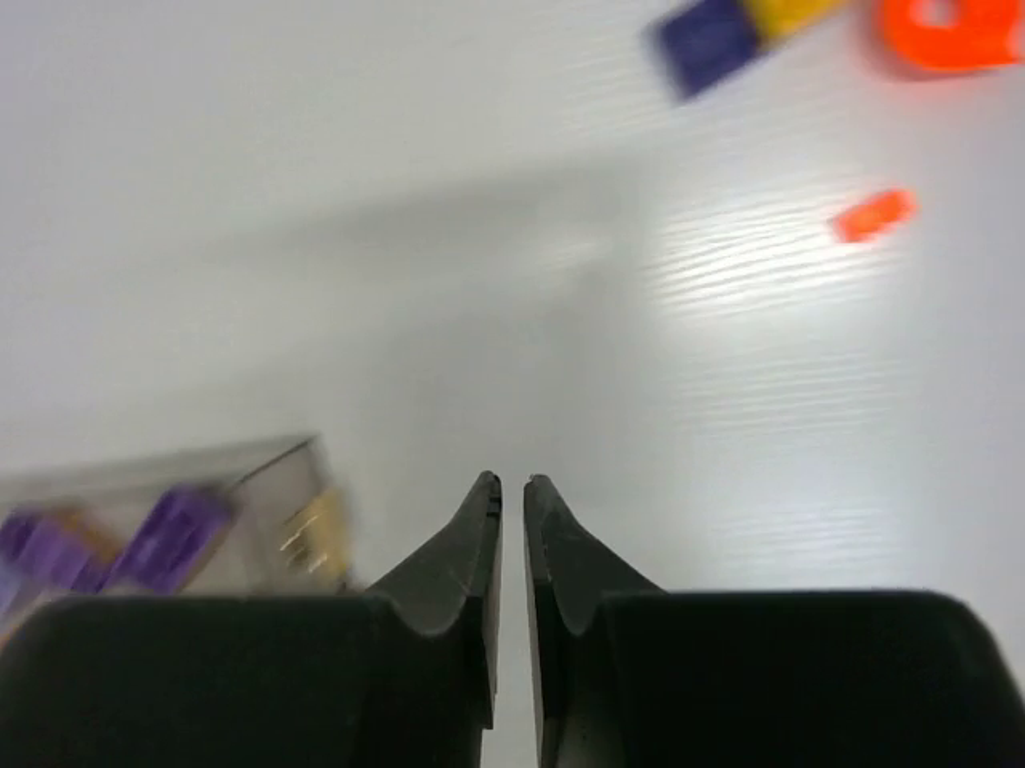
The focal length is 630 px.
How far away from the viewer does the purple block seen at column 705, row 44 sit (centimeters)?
24 cm
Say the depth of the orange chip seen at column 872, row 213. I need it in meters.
0.25 m
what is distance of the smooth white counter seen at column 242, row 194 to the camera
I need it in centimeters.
28 cm
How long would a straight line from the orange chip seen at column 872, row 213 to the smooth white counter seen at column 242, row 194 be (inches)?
11 in
